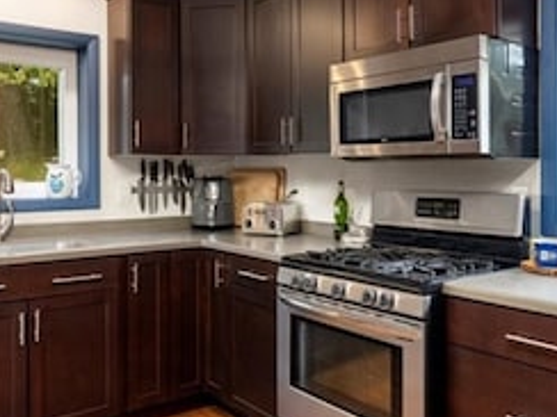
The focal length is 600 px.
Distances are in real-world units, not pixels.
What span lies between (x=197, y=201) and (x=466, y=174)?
157 centimetres

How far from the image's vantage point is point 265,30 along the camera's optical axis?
3.25 meters

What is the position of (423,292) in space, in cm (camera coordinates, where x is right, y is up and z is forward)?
(46, -26, 195)

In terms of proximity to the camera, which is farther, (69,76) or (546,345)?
(69,76)

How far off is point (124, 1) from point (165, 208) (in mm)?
1222

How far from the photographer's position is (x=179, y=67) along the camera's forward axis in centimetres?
340

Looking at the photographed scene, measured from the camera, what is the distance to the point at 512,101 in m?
2.25

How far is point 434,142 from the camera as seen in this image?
231cm

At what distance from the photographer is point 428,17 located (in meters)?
2.40

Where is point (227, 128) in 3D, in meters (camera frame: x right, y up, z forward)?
(-0.30, 0.46, 3.41)

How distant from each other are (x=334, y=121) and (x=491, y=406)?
1.38 metres

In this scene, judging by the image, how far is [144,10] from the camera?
10.7 ft

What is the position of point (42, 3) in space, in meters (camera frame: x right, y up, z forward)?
(-1.27, 1.11, 3.16)

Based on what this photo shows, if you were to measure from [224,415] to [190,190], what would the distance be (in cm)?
132

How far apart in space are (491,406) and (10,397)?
194cm

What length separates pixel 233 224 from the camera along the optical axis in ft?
12.0

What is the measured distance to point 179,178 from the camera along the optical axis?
3.68 meters

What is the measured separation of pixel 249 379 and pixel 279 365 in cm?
39

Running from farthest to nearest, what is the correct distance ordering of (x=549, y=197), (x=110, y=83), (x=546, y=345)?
(x=110, y=83), (x=549, y=197), (x=546, y=345)

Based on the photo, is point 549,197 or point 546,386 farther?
point 549,197

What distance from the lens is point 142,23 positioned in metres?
3.26

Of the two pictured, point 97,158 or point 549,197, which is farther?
point 97,158

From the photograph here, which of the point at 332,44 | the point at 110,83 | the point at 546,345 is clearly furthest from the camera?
the point at 110,83
